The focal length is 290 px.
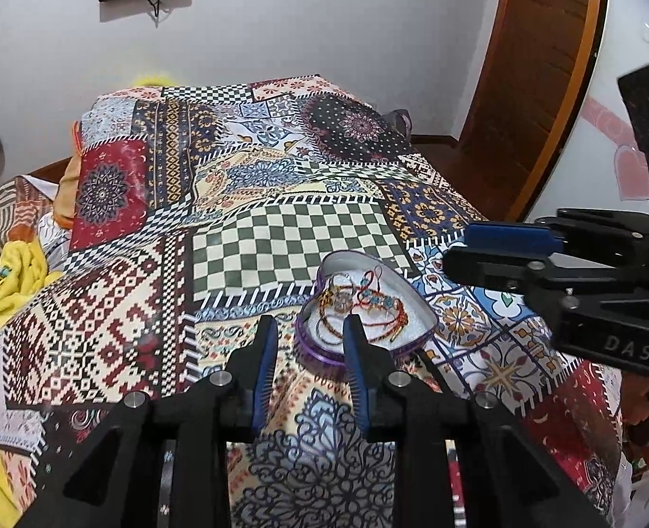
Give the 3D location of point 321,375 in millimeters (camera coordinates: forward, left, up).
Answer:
(186, 1, -75)

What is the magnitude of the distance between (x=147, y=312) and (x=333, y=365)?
0.505 ft

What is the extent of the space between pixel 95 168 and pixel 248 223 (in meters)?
0.395

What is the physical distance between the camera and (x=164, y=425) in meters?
0.060

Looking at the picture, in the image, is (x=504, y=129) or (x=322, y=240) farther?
(x=504, y=129)

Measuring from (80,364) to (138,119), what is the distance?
0.481m

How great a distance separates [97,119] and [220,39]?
2.997 feet

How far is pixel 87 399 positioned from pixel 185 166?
1.414 ft

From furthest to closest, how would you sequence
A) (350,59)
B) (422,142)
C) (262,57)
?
(422,142) > (350,59) > (262,57)

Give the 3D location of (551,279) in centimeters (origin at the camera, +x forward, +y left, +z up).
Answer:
(8.9, -9.0, -0.7)

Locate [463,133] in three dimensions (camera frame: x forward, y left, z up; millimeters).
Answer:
(1885, -1079, 986)

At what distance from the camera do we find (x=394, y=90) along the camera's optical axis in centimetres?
153.6

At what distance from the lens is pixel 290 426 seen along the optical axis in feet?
0.532

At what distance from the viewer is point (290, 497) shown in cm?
13.1

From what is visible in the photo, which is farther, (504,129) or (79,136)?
(504,129)

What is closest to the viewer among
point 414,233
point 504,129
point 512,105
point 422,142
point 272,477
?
point 272,477

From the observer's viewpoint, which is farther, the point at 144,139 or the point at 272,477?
the point at 144,139

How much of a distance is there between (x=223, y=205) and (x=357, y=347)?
0.901ft

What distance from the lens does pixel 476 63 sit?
150.4 cm

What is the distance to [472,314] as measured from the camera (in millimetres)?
243

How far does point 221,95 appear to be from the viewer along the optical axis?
0.628 meters

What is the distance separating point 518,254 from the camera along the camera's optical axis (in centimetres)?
11.3

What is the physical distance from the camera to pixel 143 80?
0.919m
